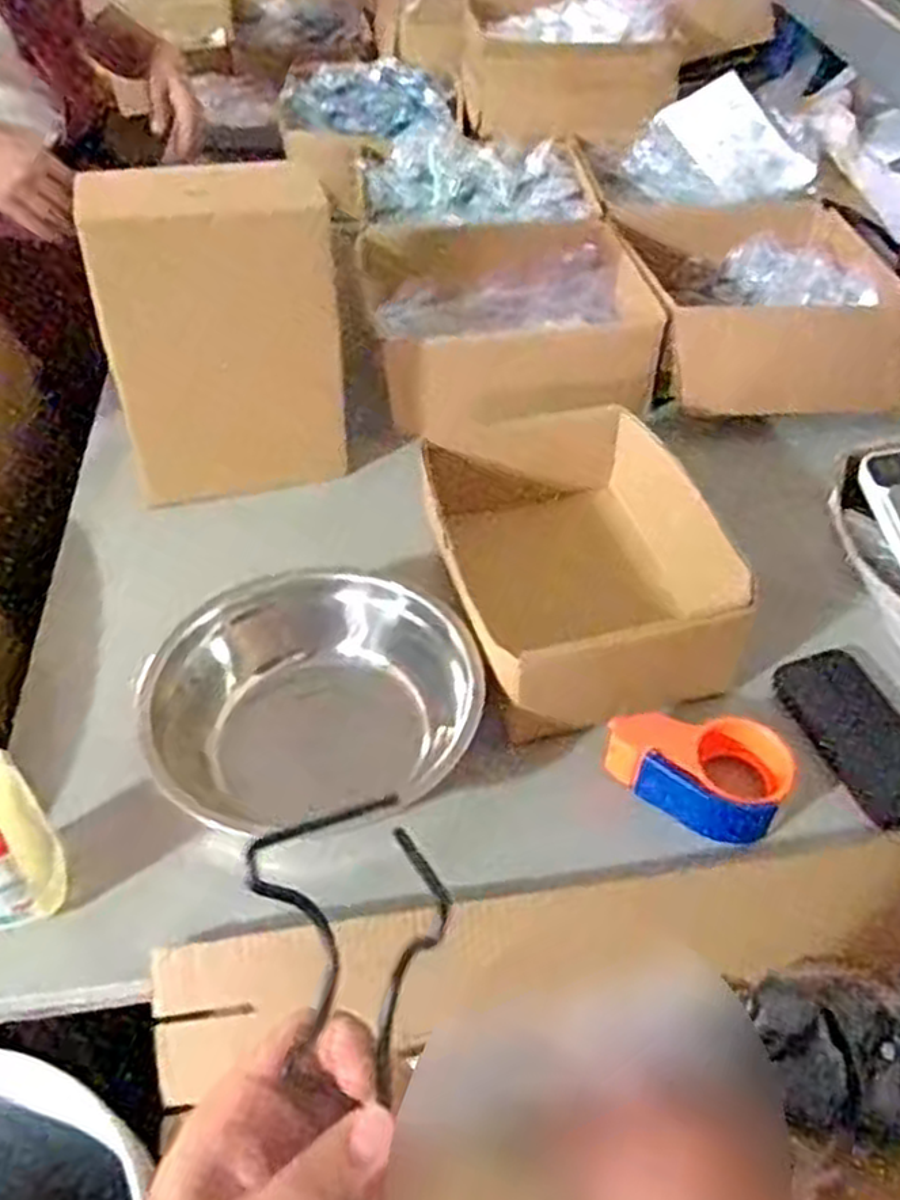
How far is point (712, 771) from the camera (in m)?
0.72
